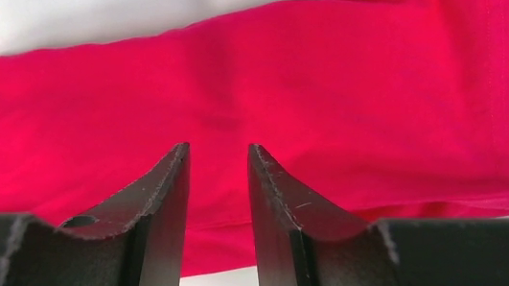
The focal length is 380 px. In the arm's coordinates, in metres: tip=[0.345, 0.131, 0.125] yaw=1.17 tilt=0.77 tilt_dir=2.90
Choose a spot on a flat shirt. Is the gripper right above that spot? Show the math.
Flat shirt: at (226, 87)
Going straight down, the gripper lands at: (243, 115)
Gap right in the image ≈ -0.011 m
Gap up in the image ≈ 0.018 m
Image right, in the arm's axes = (cos(yaw), sin(yaw)) = (cos(1.17), sin(1.17)) = (0.390, 0.921)
Image up, in the arm's axes = (-sin(yaw), cos(yaw)) = (-0.921, 0.390)
Move = gap right × image right + gap up × image up = -0.011 × (0.390, 0.921) + 0.018 × (-0.921, 0.390) = (-0.021, -0.003) m
Goal = tip + move = (0.345, 0.131) + (-0.021, -0.003) = (0.324, 0.128) m
Length of the move = √((-0.021)² + (-0.003)²) = 0.021 m
Lined up (within 0.02 m)? 0.021 ≥ 0.02, so no
